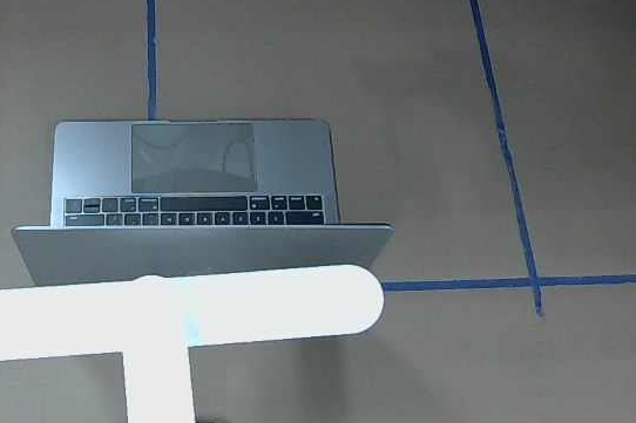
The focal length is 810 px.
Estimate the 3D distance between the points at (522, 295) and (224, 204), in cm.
32.8
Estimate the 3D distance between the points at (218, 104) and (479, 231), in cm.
32.1
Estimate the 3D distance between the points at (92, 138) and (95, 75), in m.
0.090
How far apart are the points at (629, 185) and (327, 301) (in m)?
0.594
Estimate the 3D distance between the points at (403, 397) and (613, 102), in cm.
44.8
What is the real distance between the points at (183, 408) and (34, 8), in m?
0.662
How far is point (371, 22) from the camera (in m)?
0.987
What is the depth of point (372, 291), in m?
0.483
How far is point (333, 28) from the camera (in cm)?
98.2
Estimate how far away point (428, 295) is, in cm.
85.0
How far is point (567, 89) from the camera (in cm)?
96.4
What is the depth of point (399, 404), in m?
0.802
